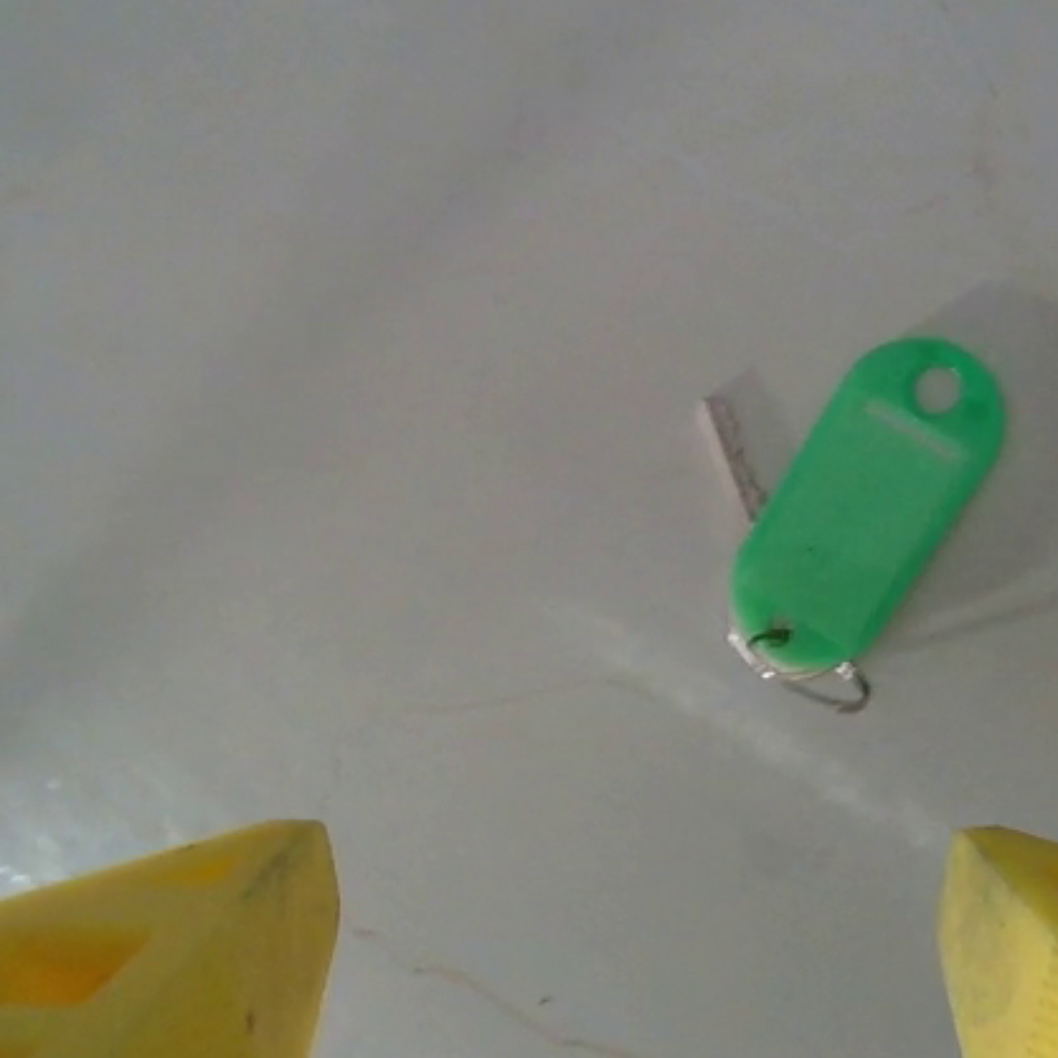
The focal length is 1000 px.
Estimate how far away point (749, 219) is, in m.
0.138
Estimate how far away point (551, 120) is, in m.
0.148
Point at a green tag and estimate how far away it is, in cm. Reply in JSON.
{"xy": [901, 445], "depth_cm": 13.1}
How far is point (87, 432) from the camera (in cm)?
20.2
